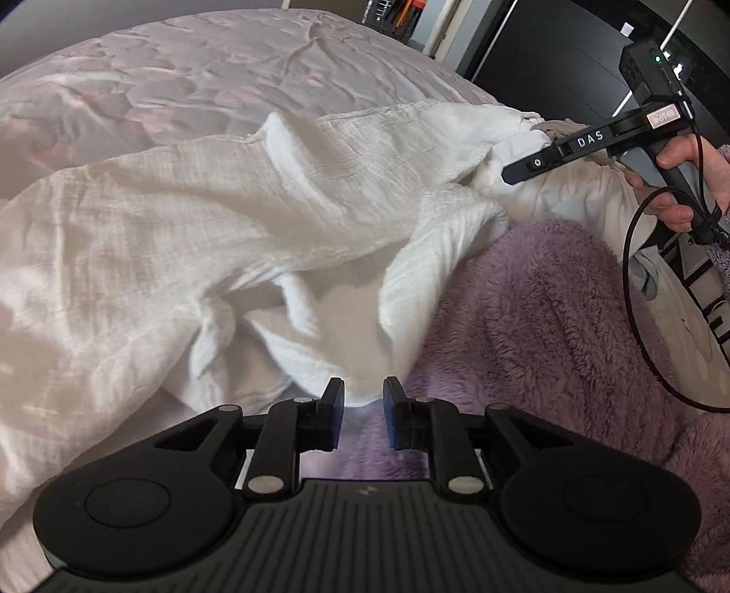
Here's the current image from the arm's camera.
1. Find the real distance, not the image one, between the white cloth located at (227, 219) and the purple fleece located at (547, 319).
The actual distance between the white cloth located at (227, 219) and the purple fleece located at (547, 319) is close to 25 centimetres.
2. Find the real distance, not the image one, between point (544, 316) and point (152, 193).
The actual distance between point (544, 316) and point (152, 193) is close to 34 centimetres.
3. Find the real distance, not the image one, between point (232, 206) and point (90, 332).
The actual distance between point (232, 206) and point (90, 332) is close to 18 centimetres.
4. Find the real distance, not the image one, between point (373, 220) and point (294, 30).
The actual distance between point (373, 220) and point (294, 30) is close to 77 centimetres.
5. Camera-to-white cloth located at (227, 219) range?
Relative to the camera, the white cloth located at (227, 219) sits at a depth of 26 centimetres.
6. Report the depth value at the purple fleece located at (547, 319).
From the look of it, the purple fleece located at (547, 319) is 18 centimetres from the camera.
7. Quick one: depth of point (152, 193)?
The distance between the lens and point (152, 193) is 27 centimetres.
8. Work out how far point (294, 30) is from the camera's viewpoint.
The camera is separated from point (294, 30) by 69 centimetres.
